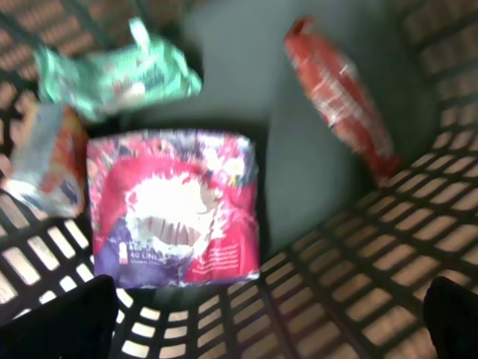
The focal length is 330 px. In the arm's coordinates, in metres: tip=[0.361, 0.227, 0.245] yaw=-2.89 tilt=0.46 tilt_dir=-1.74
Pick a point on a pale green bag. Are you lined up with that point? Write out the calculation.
Pale green bag: pixel (110, 83)
Where the gripper would land: (225, 214)
Gap right in the image ≈ -0.089 m
Gap up in the image ≈ 0.101 m
Image right, in the arm's axes = (cos(yaw), sin(yaw)) = (cos(-2.89), sin(-2.89)) = (-0.969, -0.249)
Image up, in the arm's axes = (-sin(yaw), cos(yaw)) = (0.249, -0.969)
Move = gap right · image right + gap up · image up = -0.089 · (-0.969, -0.249) + 0.101 · (0.249, -0.969) = (0.111, -0.076) m
New position = tip + move = (0.361, 0.227) + (0.111, -0.076) = (0.472, 0.151) m
Length of the move = √(0.111² + (-0.076)²) = 0.135 m
Lined up (within 0.02 m)? 0.135 ≥ 0.02, so no
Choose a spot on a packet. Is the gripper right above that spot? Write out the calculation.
Packet: pixel (43, 182)
Where the gripper would land: (225, 214)
Gap right in the image ≈ -0.120 m
Gap up in the image ≈ 0.026 m
Image right, in the arm's axes = (cos(yaw), sin(yaw)) = (cos(-2.89), sin(-2.89)) = (-0.969, -0.249)
Image up, in the arm's axes = (-sin(yaw), cos(yaw)) = (0.249, -0.969)
Move = gap right · image right + gap up · image up = -0.120 · (-0.969, -0.249) + 0.026 · (0.249, -0.969) = (0.123, 0.005) m
New position = tip + move = (0.361, 0.227) + (0.123, 0.005) = (0.484, 0.232) m
Length of the move = √(0.123² + 0.005²) = 0.123 m
Lined up (within 0.02 m)? 0.123 ≥ 0.02, so no
